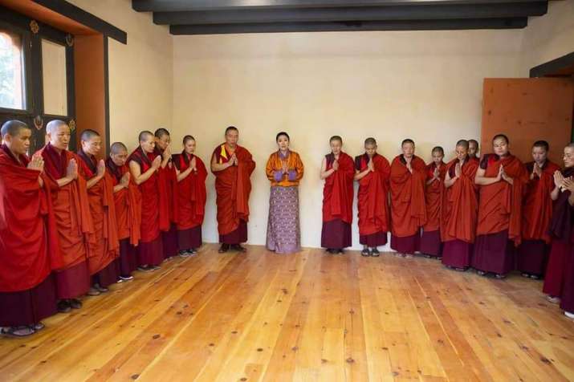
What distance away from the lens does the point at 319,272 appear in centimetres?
491

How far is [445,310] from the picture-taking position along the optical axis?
148 inches

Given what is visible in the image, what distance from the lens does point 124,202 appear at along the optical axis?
171 inches

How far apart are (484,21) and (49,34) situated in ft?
16.5

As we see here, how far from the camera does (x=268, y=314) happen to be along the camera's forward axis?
3.63 m

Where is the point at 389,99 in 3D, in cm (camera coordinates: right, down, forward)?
(139, -123, 597)

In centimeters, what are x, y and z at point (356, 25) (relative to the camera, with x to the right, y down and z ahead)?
(91, -219, 583)

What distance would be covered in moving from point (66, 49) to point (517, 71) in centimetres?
540

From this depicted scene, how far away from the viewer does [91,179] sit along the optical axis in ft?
12.7

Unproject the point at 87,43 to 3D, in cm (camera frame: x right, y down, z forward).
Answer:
(-205, -151, 453)

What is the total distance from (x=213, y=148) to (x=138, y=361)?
3939mm

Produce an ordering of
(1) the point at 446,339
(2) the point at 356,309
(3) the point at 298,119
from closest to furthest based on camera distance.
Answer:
(1) the point at 446,339, (2) the point at 356,309, (3) the point at 298,119

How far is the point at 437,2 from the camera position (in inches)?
183

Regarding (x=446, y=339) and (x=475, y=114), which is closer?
(x=446, y=339)

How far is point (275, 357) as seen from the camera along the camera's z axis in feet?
9.42

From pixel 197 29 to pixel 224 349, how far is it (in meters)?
4.63

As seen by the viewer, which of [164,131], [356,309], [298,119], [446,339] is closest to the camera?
[446,339]

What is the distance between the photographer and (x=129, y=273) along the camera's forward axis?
452cm

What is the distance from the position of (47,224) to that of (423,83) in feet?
15.6

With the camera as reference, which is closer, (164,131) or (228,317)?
(228,317)

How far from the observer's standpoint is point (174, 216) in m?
5.27

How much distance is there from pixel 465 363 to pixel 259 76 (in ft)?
15.0

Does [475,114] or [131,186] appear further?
[475,114]
